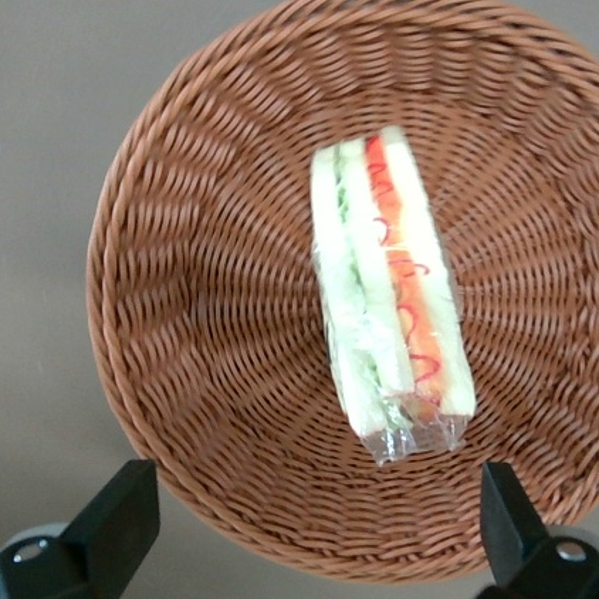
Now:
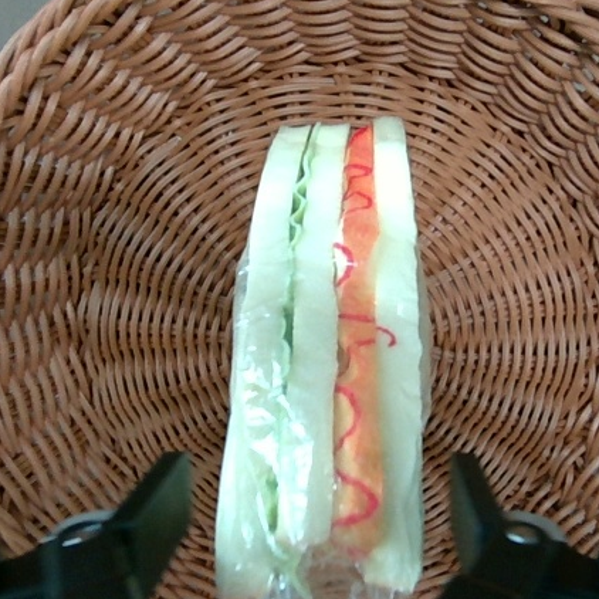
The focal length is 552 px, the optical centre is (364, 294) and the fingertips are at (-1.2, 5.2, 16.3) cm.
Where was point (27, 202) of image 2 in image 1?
[150, 242]
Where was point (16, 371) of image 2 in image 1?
[161, 366]
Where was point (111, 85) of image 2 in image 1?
[193, 148]
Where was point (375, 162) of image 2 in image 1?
[387, 160]
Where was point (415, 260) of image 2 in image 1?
[430, 218]
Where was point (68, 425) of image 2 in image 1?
[202, 401]
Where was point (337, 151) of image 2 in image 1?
[358, 157]
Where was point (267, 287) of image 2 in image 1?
[336, 255]
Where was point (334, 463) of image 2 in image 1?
[407, 348]
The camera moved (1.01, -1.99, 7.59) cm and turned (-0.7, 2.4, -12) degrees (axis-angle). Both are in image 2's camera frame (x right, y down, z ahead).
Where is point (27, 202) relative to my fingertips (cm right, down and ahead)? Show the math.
Same point in image 1: (150, 242)
Lens distortion: small
Corrected for the turn = (150, 242) rotated by (0.7, -2.4, 12) degrees = (139, 188)
Shift in x = 139 − 27 = 112 px
Pixels from centre = 139 − 364 = -225 px
Depth = (focal length × move right − pixels from centre × move ahead) ÷ shift = (552 × 1.01 − (-225) × 7.59) ÷ 112 = (557.52 − (-1707.75)) ÷ 112 = 2265.27 ÷ 112 = 20.2 cm
Right of the camera = (x − centre x) × depth ÷ focal length = (27 − 364) × 20.2 ÷ 552 = -12.3 cm
Down from the camera = (y − centre y) × depth ÷ focal length = (202 − 294) × 20.2 ÷ 552 = -3.4 cm
From the fingertips = (right, down, depth) − fingertips = (-12.3, -3.4, 20.2) − (-1.2, 5.2, 16.3) = (-11.1, -8.6, 3.9) cm
Between the fingers? no
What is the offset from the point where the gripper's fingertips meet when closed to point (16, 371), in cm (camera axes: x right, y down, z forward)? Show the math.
Same point in image 1: (161, 366)
Lens distortion: small
Corrected for the turn = (161, 366) rotated by (0.7, -2.4, 12) degrees = (125, 313)
Shift in x = 125 − 16 = 109 px
Pixels from centre = 125 − 364 = -239 px
Depth = (focal length × move right − pixels from centre × move ahead) ÷ shift = (552 × 1.01 − (-239) × 7.59) ÷ 109 = (557.52 − (-1814.01)) ÷ 109 = 2371.53 ÷ 109 = 21.8 cm
Right of the camera = (x − centre x) × depth ÷ focal length = (16 − 364) × 21.8 ÷ 552 = -13.7 cm
Down from the camera = (y − centre y) × depth ÷ focal length = (371 − 294) × 21.8 ÷ 552 = 3.0 cm
From the fingertips = (right, down, depth) − fingertips = (-13.7, 3.0, 21.8) − (-1.2, 5.2, 16.3) = (-12.5, -2.2, 5.5) cm
Between the fingers? no
